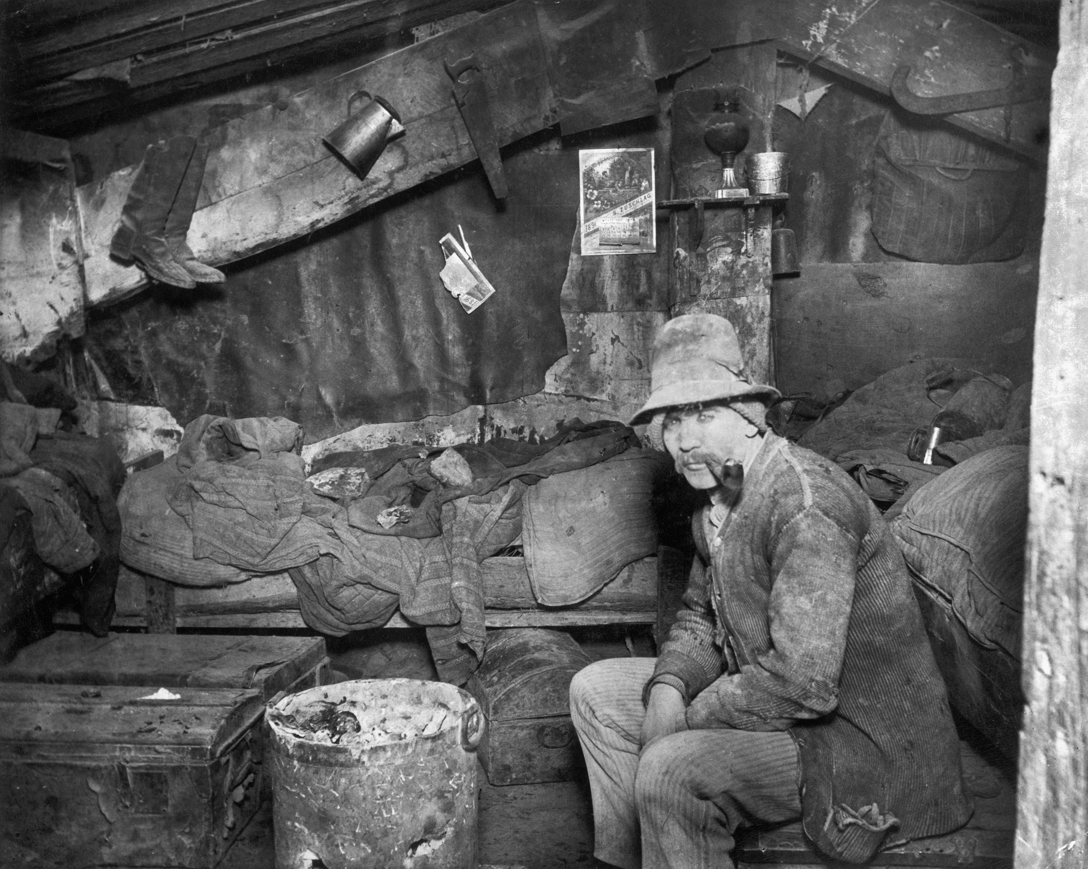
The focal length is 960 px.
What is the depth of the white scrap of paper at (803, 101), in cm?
554.7
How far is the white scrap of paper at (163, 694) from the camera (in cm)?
353.1
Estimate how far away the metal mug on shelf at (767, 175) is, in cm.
524.6
